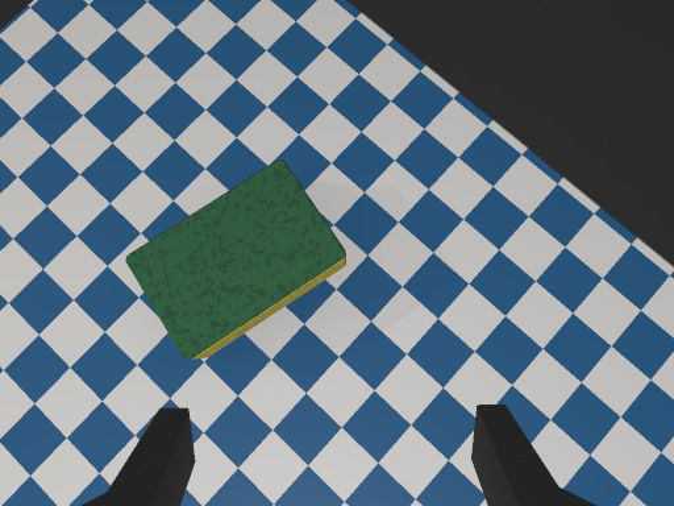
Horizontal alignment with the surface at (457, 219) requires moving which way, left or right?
right
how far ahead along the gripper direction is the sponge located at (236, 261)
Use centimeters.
19 centimeters
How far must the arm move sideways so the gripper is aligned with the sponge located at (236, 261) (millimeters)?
55 millimeters left
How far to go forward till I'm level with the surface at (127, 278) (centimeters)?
22 centimeters
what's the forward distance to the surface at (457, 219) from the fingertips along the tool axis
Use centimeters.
23 centimeters
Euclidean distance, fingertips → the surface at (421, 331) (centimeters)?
22 centimeters
